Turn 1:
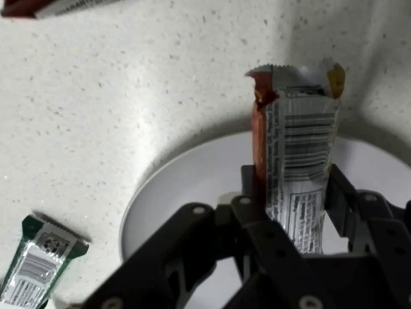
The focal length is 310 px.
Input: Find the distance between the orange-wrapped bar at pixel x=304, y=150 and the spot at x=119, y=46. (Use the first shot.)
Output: Roughly 5.1 in in a straight line.
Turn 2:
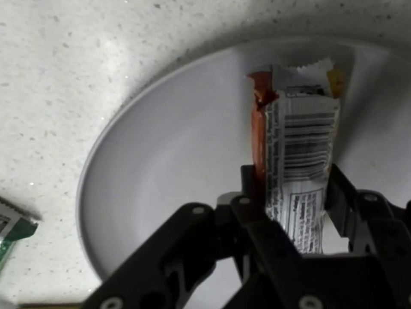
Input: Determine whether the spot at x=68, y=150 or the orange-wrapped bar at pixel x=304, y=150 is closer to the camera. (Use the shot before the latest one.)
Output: the orange-wrapped bar at pixel x=304, y=150
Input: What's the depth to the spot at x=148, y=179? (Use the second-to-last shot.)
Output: Roughly 9.0 in from the viewpoint.
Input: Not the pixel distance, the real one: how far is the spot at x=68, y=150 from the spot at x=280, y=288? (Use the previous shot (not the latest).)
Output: About 8.3 in apart.
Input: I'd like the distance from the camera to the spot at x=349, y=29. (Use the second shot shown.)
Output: 5.9 in.
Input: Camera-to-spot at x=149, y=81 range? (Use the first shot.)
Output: I'd say 8.1 in.
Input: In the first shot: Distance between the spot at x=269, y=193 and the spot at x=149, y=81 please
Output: Best guess: 4.4 in.
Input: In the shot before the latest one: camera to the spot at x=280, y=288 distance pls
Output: That's 2.8 in.
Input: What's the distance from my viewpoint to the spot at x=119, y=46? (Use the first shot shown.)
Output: That's 7.7 in.
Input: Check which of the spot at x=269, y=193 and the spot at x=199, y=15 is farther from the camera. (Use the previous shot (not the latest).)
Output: I'd go with the spot at x=199, y=15.
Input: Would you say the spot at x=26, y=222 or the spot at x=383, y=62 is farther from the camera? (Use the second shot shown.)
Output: Looks like the spot at x=26, y=222.
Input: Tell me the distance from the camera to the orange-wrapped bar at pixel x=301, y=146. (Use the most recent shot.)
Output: Somewhere near 5.4 in.
